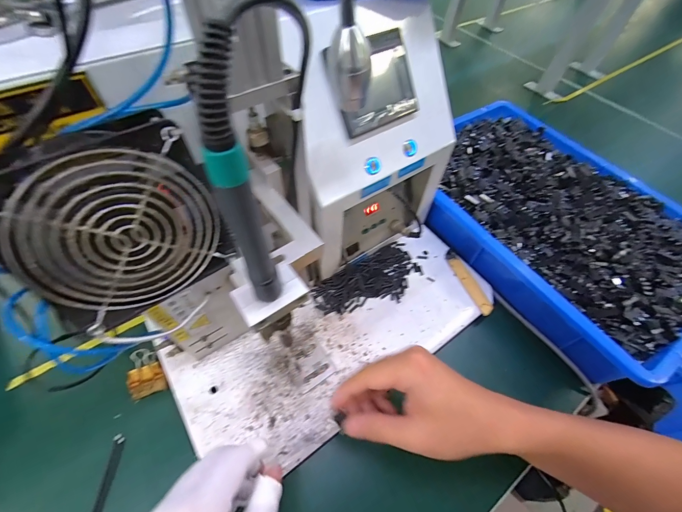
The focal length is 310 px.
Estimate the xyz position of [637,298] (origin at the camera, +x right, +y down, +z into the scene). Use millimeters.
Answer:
(339, 49, 353)

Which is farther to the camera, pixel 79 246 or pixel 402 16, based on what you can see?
pixel 402 16

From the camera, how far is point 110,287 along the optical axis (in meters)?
0.214

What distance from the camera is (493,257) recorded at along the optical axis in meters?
0.398

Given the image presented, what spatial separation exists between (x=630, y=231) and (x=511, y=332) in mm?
215

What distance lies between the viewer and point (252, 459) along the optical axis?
248mm

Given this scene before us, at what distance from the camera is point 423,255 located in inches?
17.72

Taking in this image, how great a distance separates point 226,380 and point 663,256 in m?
0.553

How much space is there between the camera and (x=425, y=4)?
306mm

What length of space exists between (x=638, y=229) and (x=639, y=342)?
0.586 feet

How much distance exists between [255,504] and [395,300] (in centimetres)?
25.5

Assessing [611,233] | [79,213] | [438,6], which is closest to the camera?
[79,213]

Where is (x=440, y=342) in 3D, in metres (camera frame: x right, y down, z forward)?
(0.123, 0.106, 0.381)

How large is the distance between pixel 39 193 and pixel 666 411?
1029 millimetres

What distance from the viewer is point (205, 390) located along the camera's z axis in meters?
0.340

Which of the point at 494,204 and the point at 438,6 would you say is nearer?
the point at 494,204

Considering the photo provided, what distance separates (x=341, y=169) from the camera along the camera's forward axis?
11.55 inches

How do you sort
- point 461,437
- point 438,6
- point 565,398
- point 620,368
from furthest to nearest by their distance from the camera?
point 438,6, point 565,398, point 620,368, point 461,437

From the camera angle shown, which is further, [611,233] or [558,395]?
[611,233]

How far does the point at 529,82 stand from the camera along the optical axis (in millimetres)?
791

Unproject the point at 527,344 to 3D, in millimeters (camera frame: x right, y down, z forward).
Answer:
(237, 113, 392)

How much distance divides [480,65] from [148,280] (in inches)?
46.13

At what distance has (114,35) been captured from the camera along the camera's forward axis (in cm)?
22.0
